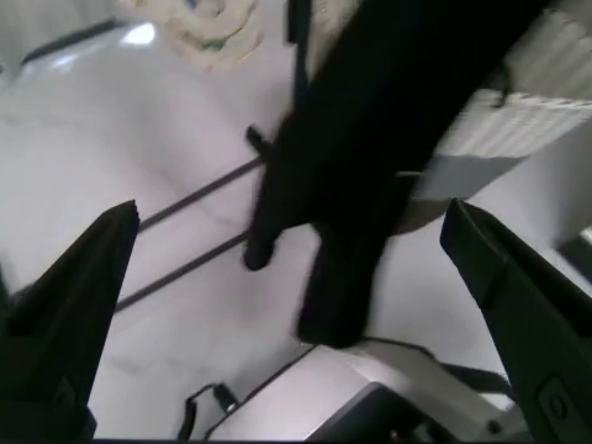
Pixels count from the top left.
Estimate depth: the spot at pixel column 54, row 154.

102.2 centimeters.

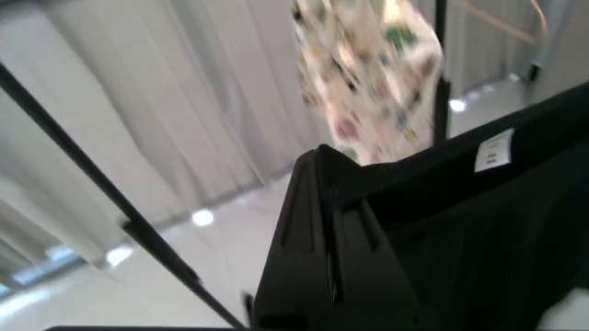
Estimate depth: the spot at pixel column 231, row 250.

140.2 centimeters.

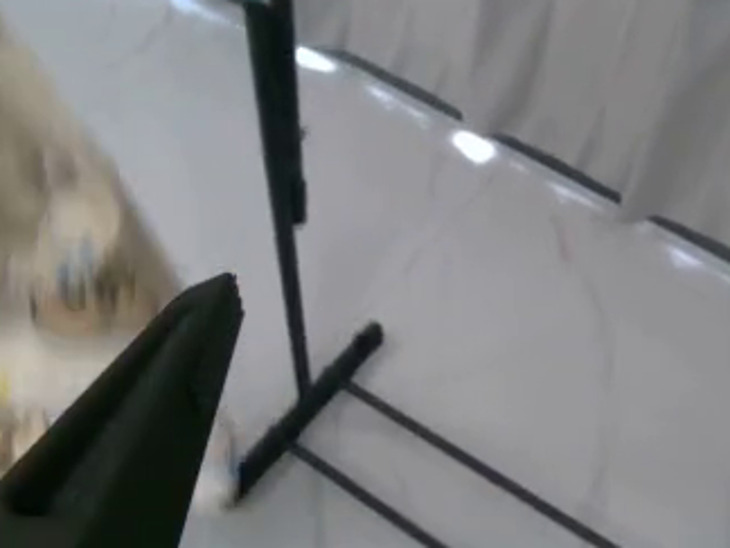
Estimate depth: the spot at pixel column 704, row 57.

126.9 centimeters.

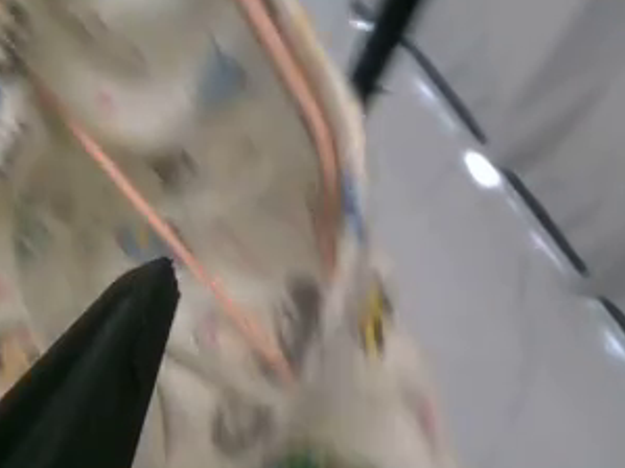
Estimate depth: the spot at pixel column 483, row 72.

165.4 centimeters.

